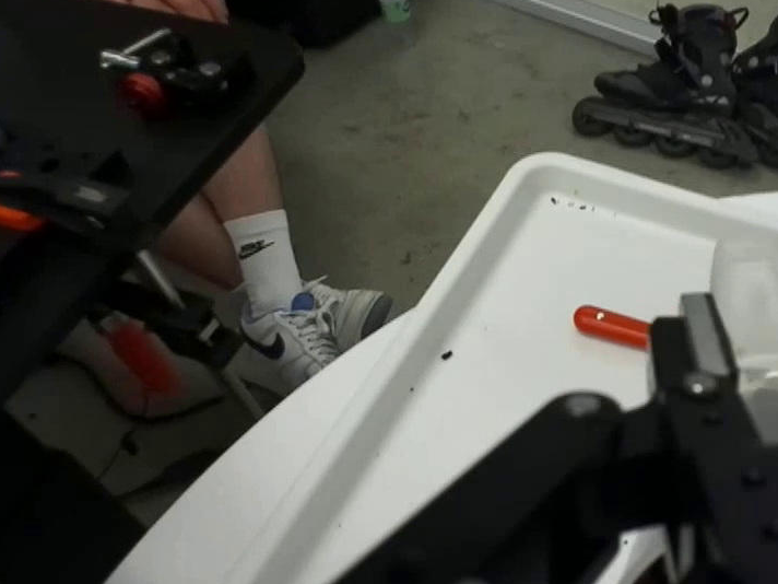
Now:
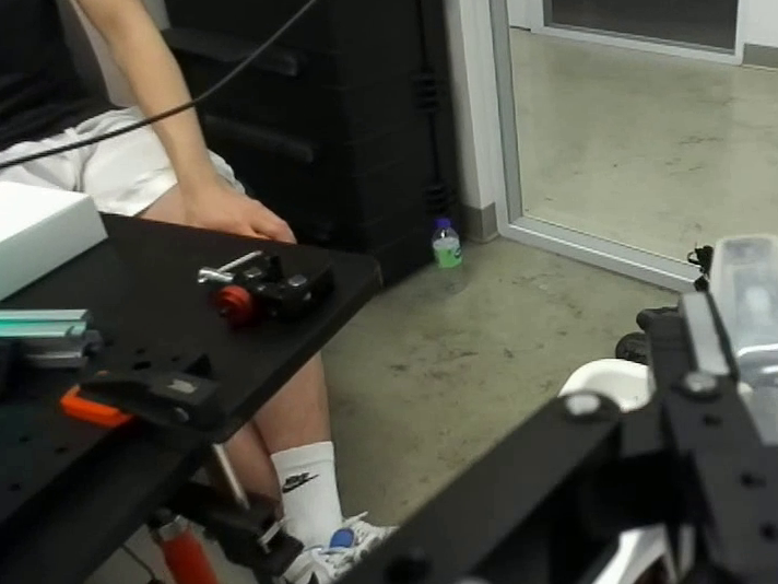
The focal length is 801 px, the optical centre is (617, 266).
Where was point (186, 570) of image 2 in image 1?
[134, 358]
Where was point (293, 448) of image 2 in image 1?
[245, 217]
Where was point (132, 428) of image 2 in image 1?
[47, 232]
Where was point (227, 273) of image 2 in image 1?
[133, 57]
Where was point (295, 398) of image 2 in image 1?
[243, 167]
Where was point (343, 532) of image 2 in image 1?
[303, 295]
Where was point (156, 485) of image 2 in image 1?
[82, 289]
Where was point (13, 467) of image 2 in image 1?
out of view
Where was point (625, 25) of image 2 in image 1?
out of view
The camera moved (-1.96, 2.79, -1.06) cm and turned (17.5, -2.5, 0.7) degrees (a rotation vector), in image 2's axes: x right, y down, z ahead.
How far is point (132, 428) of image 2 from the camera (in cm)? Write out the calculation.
Match in image 1: (47, 232)
Lens distortion: small
Without the rotation = (47, 232) rotated by (-17.5, 2.5, -0.7) degrees = (80, 486)
Disparity in y = 486 − 428 = 58 px
Pixels from centre = 486 − 266 = 220 px
Depth = (focal length × move down − pixels from centre × move ahead) ÷ disparity = (801 × 2.79 − 220 × (-1.06)) ÷ 58 = (2234.79 − (-233.2)) ÷ 58 = 2467.99 ÷ 58 = 42.6 cm
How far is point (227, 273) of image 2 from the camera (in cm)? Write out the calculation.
Match in image 1: (133, 57)
Lens distortion: small
Without the rotation = (133, 57) rotated by (-17.5, 2.5, -0.7) degrees = (192, 314)
Disparity in y = 314 − 273 = 41 px
Pixels from centre = 314 − 266 = 48 px
Depth = (focal length × move down − pixels from centre × move ahead) ÷ disparity = (801 × 2.79 − 48 × (-1.06)) ÷ 41 = (2234.79 − (-50.88)) ÷ 41 = 2285.67 ÷ 41 = 55.7 cm
